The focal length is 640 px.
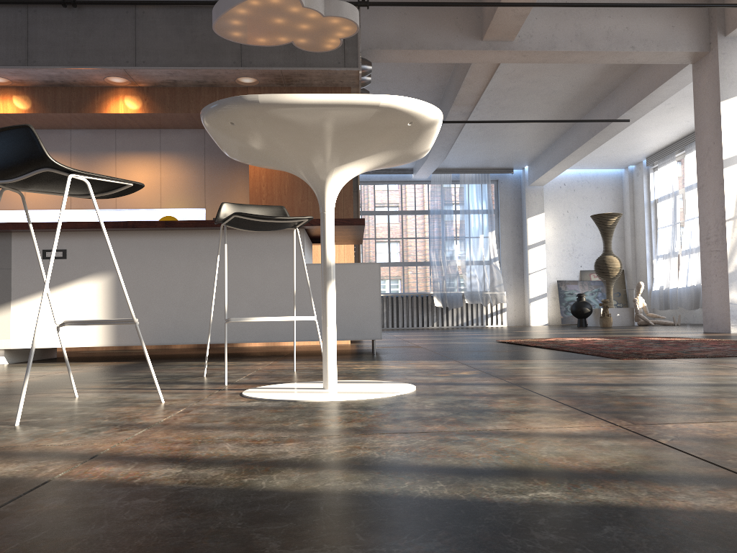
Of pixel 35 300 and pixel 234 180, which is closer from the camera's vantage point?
pixel 35 300

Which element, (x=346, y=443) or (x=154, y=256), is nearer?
(x=346, y=443)

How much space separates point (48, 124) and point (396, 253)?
9920 millimetres

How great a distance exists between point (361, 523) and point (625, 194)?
16.9 meters

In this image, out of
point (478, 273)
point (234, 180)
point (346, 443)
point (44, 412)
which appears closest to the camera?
point (346, 443)

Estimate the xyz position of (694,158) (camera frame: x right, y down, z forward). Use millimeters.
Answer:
(6205, -2745, 13220)

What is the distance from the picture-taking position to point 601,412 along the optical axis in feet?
5.38

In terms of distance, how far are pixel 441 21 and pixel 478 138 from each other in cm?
600

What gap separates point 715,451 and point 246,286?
373 cm

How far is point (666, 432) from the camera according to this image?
1354 millimetres

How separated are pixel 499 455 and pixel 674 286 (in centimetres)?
1403

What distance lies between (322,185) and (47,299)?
3040mm

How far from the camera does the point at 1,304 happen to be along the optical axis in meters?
4.38

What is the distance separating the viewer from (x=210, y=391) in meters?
2.37

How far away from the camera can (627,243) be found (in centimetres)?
1633

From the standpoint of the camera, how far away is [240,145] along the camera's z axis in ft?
7.28

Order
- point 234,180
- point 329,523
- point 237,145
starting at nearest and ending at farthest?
point 329,523
point 237,145
point 234,180

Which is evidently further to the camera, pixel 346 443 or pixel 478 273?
pixel 478 273

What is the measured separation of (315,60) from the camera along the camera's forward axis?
6241 millimetres

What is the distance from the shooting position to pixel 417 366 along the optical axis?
3.38 meters

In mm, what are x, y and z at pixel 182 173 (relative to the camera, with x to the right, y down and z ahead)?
(-2387, -1304, 7132)

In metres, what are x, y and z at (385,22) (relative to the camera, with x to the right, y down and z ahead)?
(-0.12, -3.10, 7.38)

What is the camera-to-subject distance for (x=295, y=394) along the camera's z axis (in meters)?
2.14
